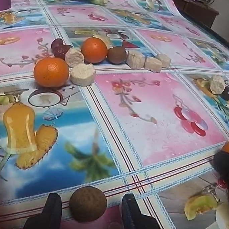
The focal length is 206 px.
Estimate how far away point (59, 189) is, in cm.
14.0
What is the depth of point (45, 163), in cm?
15.1
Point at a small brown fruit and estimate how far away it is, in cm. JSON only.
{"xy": [88, 203], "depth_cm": 12.3}
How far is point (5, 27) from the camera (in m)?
0.29
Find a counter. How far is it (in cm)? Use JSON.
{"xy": [160, 107], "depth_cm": 21.5}
